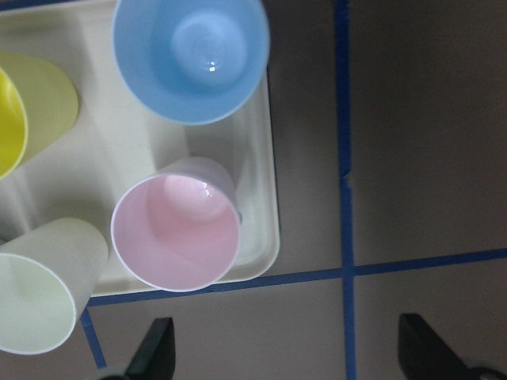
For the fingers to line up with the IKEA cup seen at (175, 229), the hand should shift 2.9 inches left.
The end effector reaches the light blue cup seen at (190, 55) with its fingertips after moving 2.3 inches left, 5.4 inches up and 4.1 inches forward.
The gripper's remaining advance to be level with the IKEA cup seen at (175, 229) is 4.8 inches.
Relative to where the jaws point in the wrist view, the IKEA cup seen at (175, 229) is 0.6 inches up.
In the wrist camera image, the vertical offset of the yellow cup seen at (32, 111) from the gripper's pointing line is 3.8 inches up.
